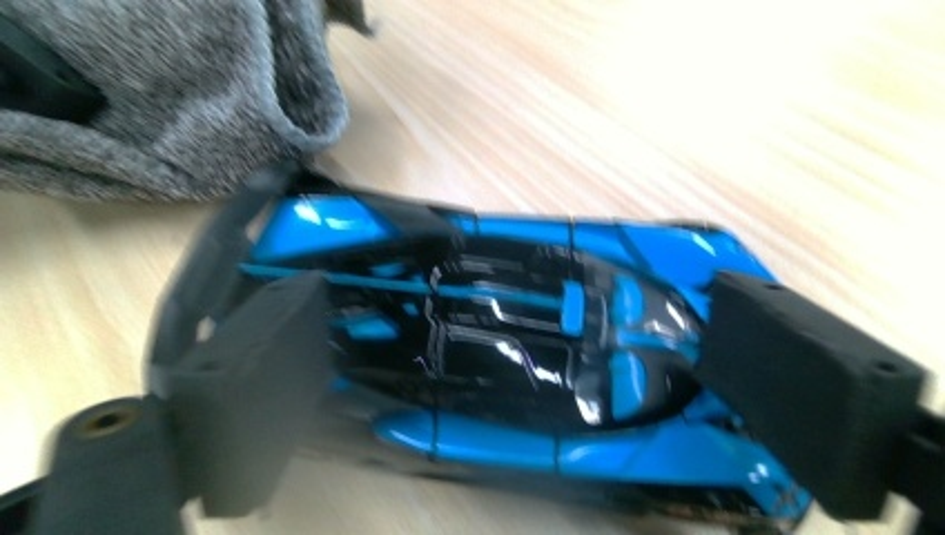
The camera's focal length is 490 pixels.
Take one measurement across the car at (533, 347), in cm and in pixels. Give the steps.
Actual size ≈ 6.1 cm
Edge pixels: (506, 469), (562, 219)
Apparent size = √((562 − 506)² + (469 − 219)²) = 256 px
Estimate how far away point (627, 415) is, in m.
0.097
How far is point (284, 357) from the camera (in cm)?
7.1
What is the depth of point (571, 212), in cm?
15.6
